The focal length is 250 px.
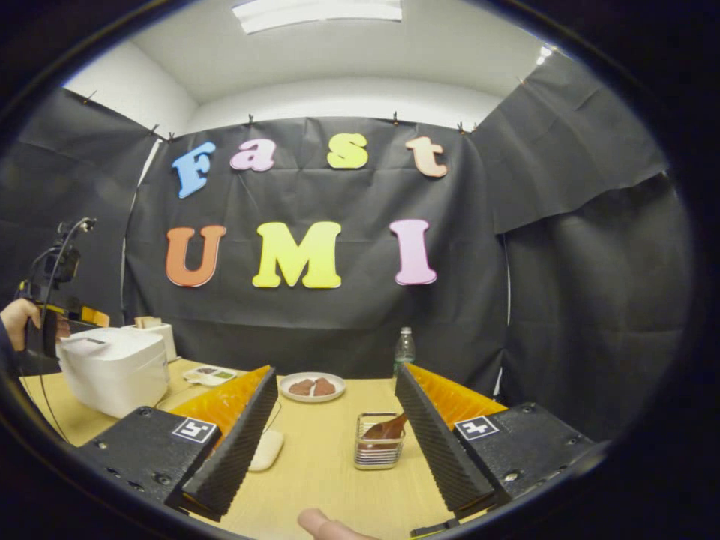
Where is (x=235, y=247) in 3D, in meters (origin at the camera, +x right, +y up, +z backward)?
(-0.508, 0.107, -0.897)

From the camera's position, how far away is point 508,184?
2.942 feet

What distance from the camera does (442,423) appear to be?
0.251 ft

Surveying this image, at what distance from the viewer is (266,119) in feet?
3.328

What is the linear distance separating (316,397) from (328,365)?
0.315 metres

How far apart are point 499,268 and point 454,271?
23.0 centimetres

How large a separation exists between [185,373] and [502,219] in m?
1.457

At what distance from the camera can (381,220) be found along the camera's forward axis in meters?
0.978

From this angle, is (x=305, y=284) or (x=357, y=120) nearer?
(x=305, y=284)

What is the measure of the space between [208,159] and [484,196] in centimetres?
139.8

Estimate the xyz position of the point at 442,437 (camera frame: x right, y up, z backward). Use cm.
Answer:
(3.5, -7.3, -6.8)

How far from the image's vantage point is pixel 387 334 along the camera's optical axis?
0.897 m

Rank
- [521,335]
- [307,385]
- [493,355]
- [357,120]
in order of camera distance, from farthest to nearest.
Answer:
[357,120] > [493,355] > [521,335] > [307,385]

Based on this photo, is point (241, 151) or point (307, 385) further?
point (241, 151)

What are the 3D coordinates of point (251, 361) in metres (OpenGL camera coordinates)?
(-0.419, -0.414, -0.819)

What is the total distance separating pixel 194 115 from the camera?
3.979 feet

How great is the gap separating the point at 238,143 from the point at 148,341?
44.20 inches

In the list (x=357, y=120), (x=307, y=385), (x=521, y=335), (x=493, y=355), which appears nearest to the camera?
(x=307, y=385)

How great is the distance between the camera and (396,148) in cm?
105.1

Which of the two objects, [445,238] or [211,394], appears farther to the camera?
[445,238]

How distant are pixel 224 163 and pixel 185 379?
1087 mm

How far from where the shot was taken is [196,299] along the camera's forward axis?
2.703 feet

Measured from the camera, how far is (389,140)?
3.480 ft
